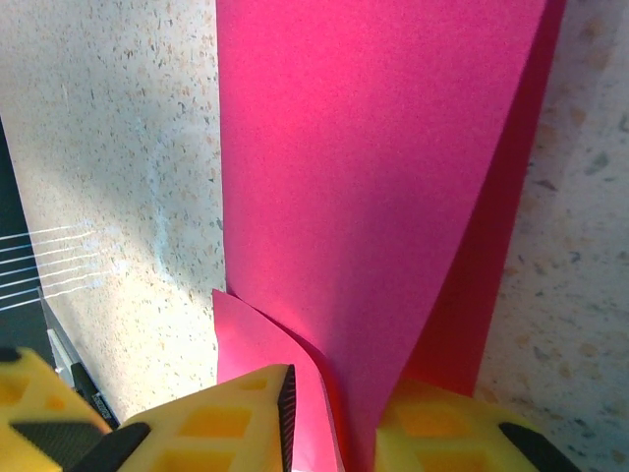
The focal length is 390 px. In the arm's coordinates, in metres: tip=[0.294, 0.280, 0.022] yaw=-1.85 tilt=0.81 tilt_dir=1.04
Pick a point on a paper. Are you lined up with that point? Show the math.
Paper: at (366, 108)
Spot straight below the gripper: (353, 362)
Offset right in the picture ≈ 0.003 m
Offset up in the picture ≈ 0.063 m
Picture right, in the arm's axes = (cos(yaw), sin(yaw)) = (cos(-1.85), sin(-1.85)) = (-0.276, -0.961)
Picture up, in the arm's axes = (-sin(yaw), cos(yaw)) = (0.961, -0.276)
Move = offset right × picture right + offset up × picture up = 0.003 × (-0.276, -0.961) + 0.063 × (0.961, -0.276) = (0.060, -0.020) m
Target = tip + move = (0.294, 0.280) + (0.060, -0.020) = (0.354, 0.260) m
Distance to move = √(0.060² + (-0.020)²) = 0.063 m
Lined up (within 0.02 m)? 0.063 ≥ 0.02, so no
